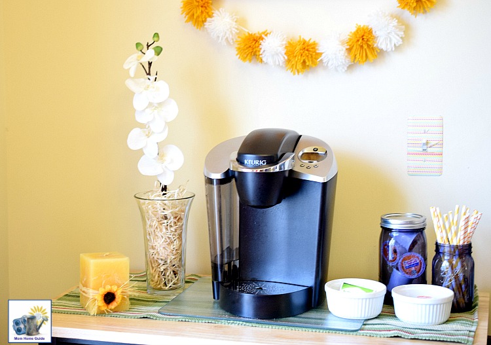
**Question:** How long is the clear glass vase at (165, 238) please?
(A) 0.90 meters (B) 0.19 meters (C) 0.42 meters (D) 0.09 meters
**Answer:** (B)

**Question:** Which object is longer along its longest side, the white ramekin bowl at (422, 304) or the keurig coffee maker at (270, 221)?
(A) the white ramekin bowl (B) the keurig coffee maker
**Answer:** (B)

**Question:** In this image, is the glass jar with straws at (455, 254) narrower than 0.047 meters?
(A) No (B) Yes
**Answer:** (A)

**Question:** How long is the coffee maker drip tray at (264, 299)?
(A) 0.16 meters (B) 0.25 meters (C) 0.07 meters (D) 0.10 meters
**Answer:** (A)

